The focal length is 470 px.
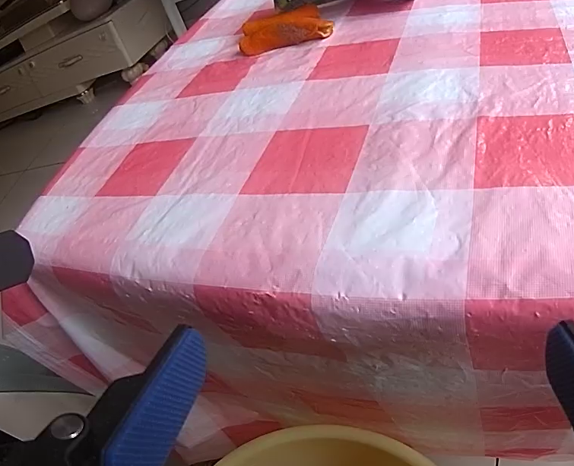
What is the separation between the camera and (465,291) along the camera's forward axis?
149 mm

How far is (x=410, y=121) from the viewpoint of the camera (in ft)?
0.746

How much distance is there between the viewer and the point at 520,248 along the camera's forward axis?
0.496ft

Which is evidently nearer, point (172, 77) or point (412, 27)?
point (412, 27)

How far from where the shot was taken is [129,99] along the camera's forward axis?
0.380 meters

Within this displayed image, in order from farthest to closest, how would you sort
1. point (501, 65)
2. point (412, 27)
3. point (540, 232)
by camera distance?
1. point (412, 27)
2. point (501, 65)
3. point (540, 232)

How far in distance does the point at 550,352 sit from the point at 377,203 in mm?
108

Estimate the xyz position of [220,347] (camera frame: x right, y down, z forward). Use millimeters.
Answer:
(-36, 60, 240)

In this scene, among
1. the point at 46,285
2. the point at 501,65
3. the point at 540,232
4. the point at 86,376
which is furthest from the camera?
the point at 86,376

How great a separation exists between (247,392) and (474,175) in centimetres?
21.5

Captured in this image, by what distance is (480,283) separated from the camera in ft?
0.488

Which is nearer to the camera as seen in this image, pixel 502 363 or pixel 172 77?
pixel 502 363

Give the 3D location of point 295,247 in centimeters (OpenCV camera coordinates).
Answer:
(0.3, 0.6, 19.2)

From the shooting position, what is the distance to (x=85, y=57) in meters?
1.563

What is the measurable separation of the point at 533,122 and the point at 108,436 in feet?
0.691

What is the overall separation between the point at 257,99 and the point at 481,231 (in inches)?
7.40

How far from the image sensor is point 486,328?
0.482 ft

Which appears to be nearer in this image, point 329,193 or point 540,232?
point 540,232

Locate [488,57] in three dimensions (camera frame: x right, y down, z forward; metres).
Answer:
(0.119, -0.107, 0.250)

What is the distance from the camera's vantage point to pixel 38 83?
1748 mm

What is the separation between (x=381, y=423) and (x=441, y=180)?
173 millimetres

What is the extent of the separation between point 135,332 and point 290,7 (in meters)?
0.283

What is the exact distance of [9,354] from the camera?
565 mm
